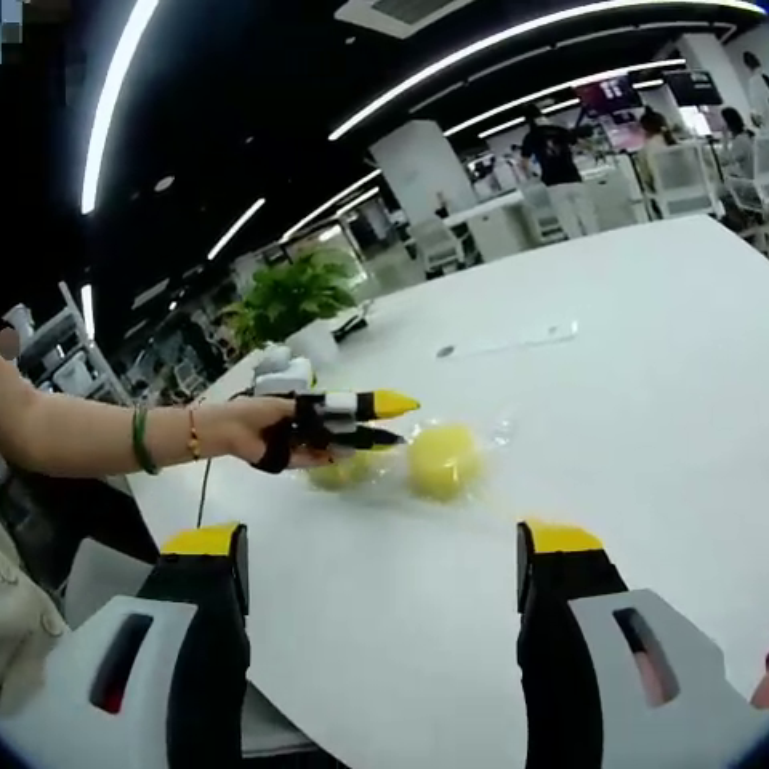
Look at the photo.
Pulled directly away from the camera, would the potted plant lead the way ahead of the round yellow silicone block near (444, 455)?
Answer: yes
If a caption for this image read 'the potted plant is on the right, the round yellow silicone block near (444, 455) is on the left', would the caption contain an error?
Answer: yes
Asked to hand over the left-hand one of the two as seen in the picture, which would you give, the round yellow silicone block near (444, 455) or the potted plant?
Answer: the potted plant
